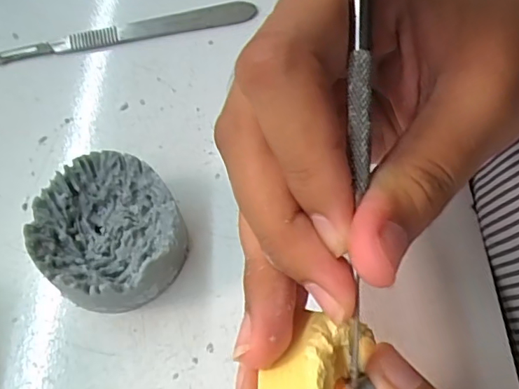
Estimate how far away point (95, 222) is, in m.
0.169
